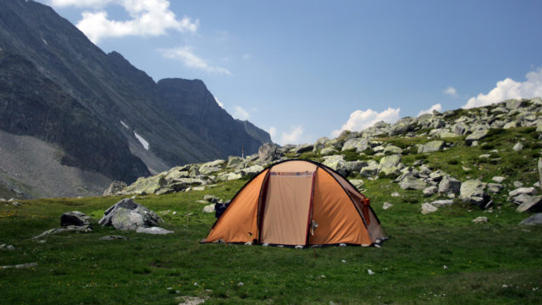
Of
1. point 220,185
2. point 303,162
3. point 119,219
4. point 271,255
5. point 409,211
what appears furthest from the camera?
point 220,185

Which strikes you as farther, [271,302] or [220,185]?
[220,185]

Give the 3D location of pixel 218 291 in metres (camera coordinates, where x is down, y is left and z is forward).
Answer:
(5.18, 1.98, 12.75)

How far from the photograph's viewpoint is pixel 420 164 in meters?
47.5

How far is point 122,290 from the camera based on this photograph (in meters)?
12.7

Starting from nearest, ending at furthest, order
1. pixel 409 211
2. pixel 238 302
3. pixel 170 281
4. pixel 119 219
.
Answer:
pixel 238 302, pixel 170 281, pixel 119 219, pixel 409 211

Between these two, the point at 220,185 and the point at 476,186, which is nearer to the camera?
the point at 476,186

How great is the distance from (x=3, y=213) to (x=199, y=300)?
3572cm

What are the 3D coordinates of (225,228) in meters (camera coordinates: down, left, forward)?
(5.09, 3.04, 22.84)

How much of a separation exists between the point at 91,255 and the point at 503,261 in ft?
71.5

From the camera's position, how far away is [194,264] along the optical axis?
1737cm

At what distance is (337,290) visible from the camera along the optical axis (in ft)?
44.4

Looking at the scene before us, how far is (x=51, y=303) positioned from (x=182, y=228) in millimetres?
18892

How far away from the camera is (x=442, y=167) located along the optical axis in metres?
43.6

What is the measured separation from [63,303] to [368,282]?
11.5 metres

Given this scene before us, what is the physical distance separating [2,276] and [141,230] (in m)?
13.5

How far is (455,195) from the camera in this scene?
34961mm

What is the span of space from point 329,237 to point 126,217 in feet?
58.7

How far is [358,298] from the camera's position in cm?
1214

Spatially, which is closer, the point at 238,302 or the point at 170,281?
the point at 238,302

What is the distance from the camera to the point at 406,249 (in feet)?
66.4

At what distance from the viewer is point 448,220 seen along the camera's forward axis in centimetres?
2943

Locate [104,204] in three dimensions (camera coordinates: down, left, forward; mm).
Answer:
(8795, 28069, 57592)
